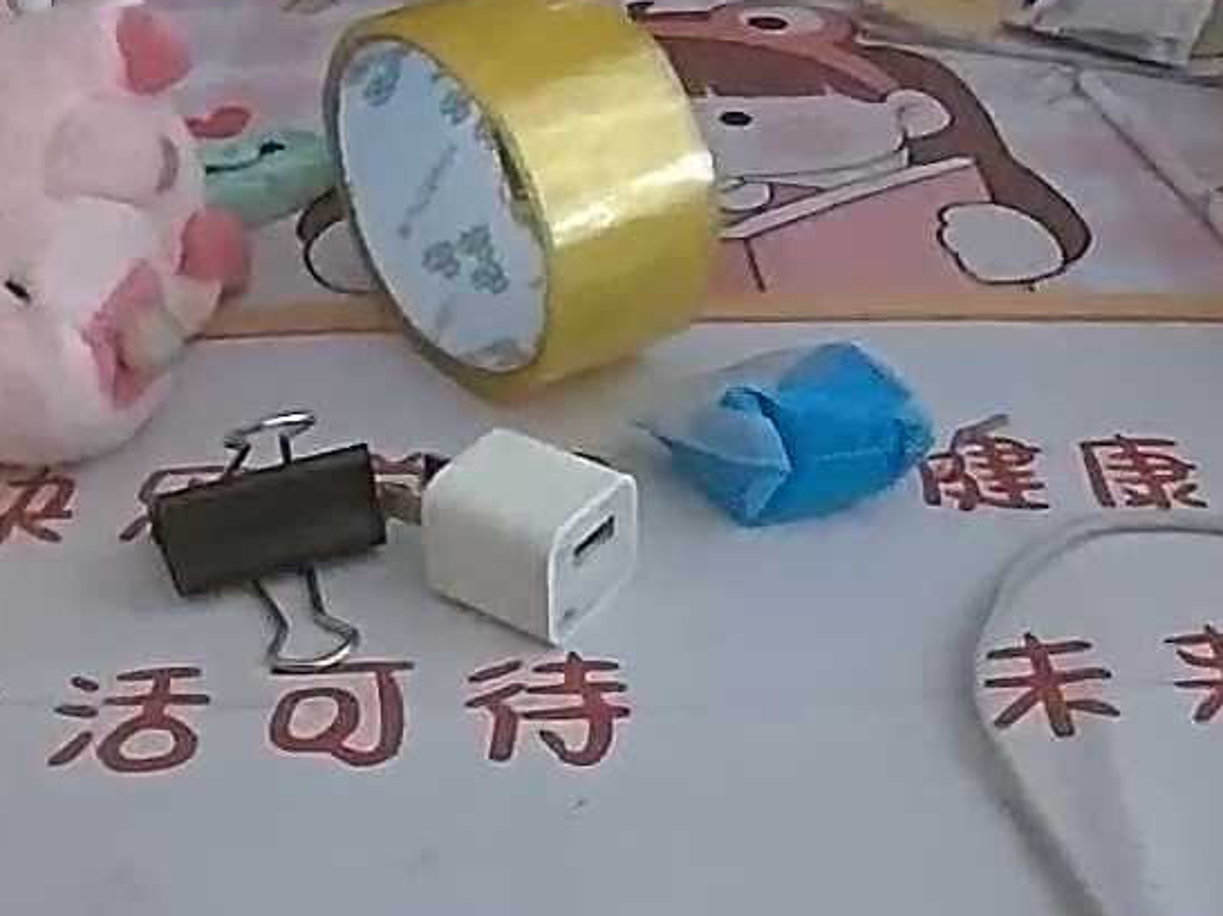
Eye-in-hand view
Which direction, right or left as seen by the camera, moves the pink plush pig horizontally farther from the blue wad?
left
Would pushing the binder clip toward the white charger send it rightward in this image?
yes
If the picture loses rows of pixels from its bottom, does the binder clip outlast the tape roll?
no
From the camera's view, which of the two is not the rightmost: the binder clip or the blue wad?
the binder clip
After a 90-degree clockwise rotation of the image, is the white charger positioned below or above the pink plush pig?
below
